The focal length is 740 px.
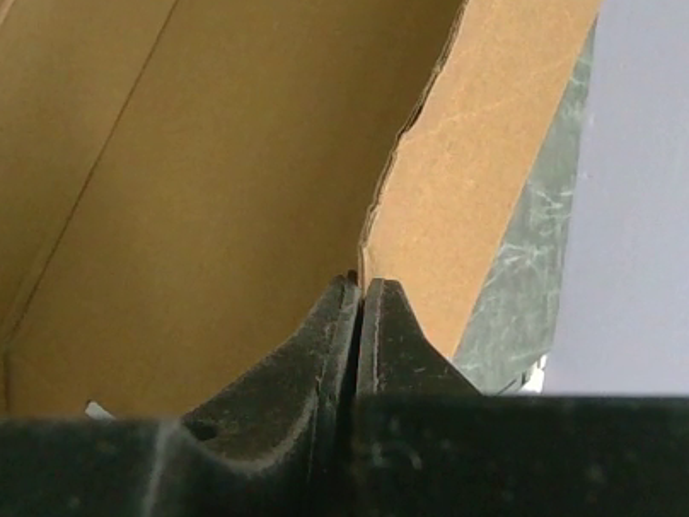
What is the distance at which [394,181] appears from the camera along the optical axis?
0.146m

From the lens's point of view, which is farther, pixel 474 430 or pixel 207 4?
pixel 207 4

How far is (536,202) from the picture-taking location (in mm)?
602

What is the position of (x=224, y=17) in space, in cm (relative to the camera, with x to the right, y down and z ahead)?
(-4.5, -9.0, 27.3)

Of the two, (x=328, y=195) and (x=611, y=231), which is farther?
(x=611, y=231)

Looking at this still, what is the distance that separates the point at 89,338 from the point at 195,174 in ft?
0.228

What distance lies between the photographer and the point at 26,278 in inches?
11.43

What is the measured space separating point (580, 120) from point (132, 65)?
0.440 m

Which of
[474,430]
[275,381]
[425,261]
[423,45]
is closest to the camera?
[474,430]

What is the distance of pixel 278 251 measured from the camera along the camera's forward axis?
233 millimetres

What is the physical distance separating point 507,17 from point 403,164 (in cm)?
4.4

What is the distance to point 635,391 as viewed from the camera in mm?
684

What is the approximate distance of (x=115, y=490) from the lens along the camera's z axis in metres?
0.033

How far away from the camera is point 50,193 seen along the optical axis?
0.286m

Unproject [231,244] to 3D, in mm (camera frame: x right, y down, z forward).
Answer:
(-37, -5, 245)

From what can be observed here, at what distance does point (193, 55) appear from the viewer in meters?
0.278

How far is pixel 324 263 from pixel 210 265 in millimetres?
46

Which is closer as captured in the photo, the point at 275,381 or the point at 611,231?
the point at 275,381

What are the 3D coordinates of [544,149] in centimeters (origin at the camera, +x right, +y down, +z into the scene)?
(16.3, -8.9, 58.8)

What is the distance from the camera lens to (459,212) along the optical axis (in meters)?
0.167

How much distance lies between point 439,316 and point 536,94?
59 mm

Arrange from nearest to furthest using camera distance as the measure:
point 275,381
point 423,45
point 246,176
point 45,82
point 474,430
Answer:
1. point 474,430
2. point 275,381
3. point 423,45
4. point 246,176
5. point 45,82

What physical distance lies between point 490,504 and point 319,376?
6.2 cm
